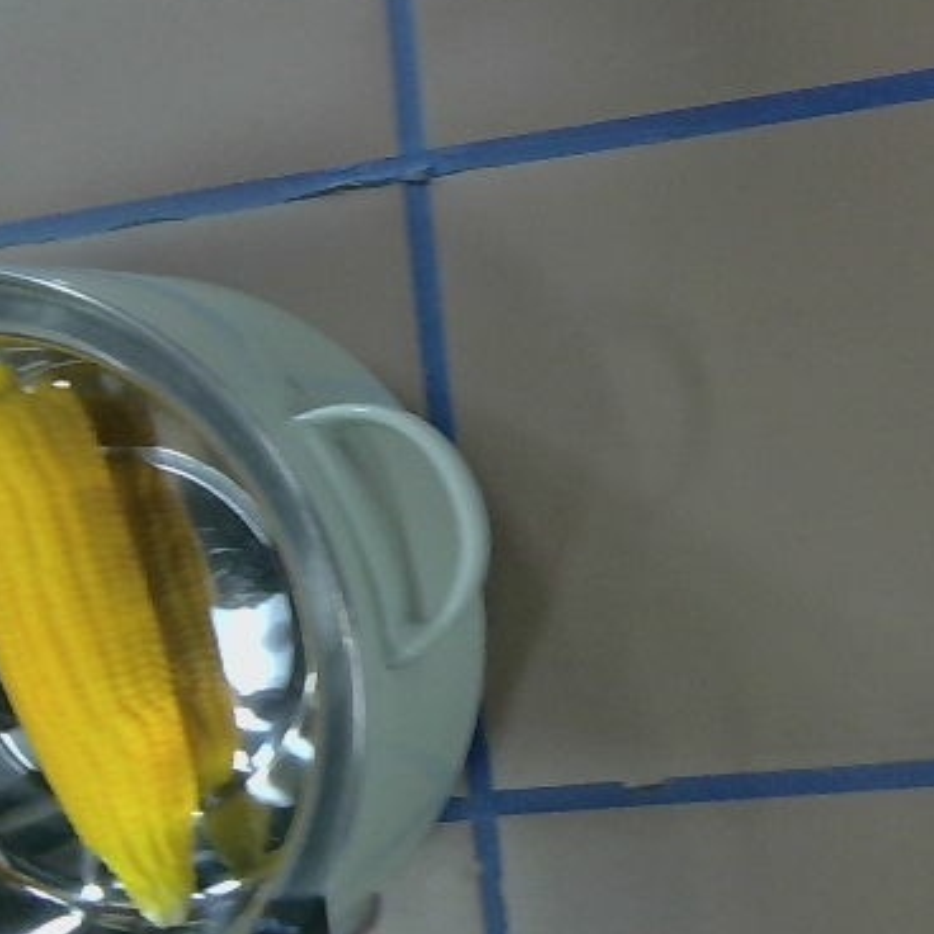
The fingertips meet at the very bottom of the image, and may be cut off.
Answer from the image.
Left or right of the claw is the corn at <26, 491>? left
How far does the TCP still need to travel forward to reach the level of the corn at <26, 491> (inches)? 7.9 inches
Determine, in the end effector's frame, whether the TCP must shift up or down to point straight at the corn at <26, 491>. up
